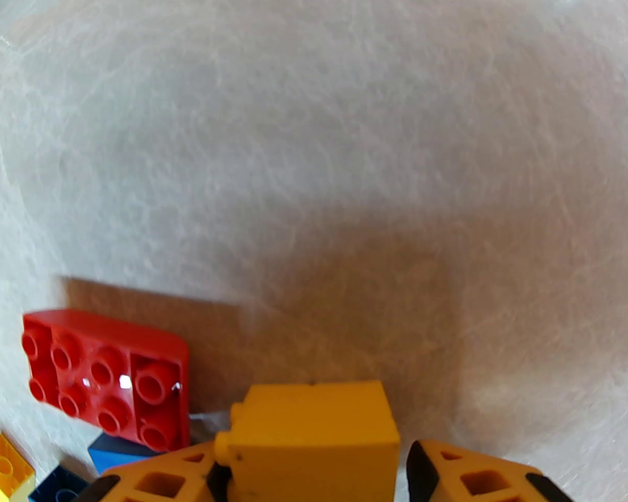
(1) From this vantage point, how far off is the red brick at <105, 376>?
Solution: 3.2 inches
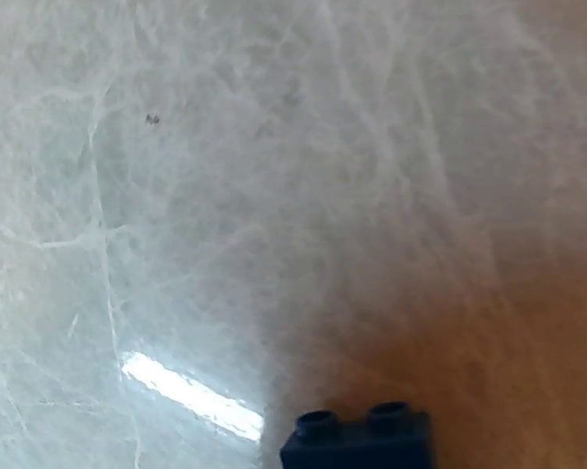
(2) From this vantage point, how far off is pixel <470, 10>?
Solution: 4.3 inches
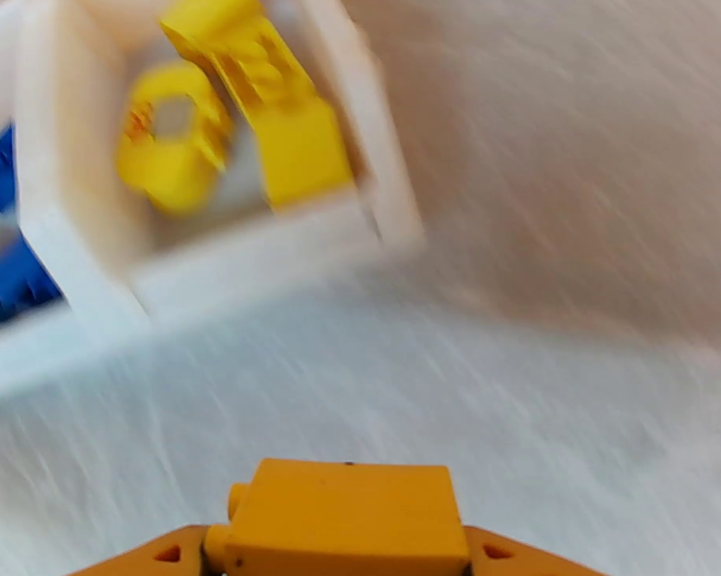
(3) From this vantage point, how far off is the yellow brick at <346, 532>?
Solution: 2.9 inches
